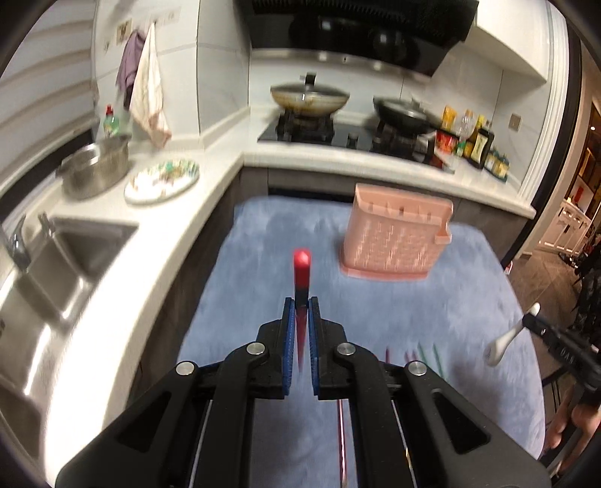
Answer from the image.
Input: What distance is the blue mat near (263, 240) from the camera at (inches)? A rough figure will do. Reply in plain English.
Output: I'd say 18 inches.
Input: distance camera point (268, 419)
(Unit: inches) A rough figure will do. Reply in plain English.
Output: Close to 9 inches.
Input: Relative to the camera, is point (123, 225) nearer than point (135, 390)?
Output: no
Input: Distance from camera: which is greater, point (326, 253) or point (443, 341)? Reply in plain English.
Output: Point (326, 253) is farther.
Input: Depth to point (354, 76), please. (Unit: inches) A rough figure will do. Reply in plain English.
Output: Looks like 36 inches.
